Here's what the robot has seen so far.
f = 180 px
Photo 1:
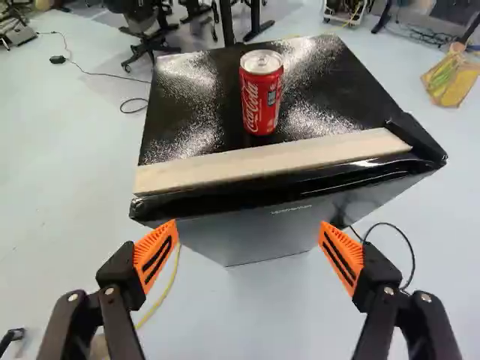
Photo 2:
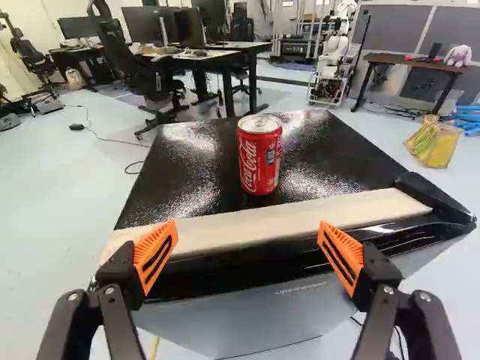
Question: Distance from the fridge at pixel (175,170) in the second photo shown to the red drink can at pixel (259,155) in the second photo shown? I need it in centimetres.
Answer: 18.6

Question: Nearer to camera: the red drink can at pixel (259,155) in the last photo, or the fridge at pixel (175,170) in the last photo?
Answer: red drink can

